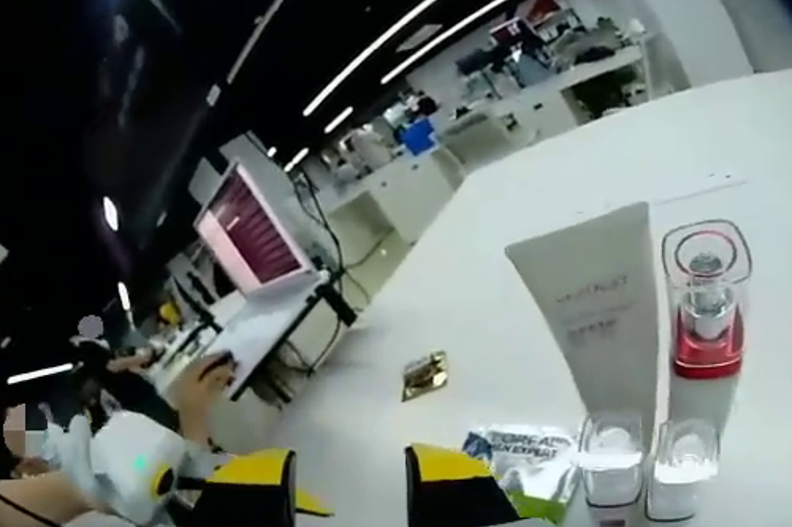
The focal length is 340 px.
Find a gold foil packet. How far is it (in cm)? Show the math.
Location: (426, 374)
Edge pixels: (402, 384), (448, 365)
Size in the image = sqrt((448 - 402)^2 + (384 - 365)^2) = 50 px
True size: about 6.3 cm
Distance from the camera = focal length * true size / size in the image = 340 * 6.3 / 50 = 42.8 cm
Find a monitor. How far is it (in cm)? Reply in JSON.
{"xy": [244, 235], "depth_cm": 62.9}
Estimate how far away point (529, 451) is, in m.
0.224
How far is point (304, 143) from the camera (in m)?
4.947
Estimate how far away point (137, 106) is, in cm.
43.2
